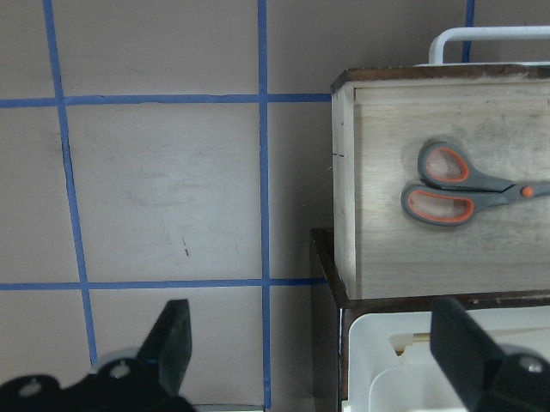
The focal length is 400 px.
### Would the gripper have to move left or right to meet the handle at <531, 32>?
right

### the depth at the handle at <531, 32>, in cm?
33.6 cm

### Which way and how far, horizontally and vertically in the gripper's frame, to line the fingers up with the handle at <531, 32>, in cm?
right 19.4 cm / up 14.4 cm

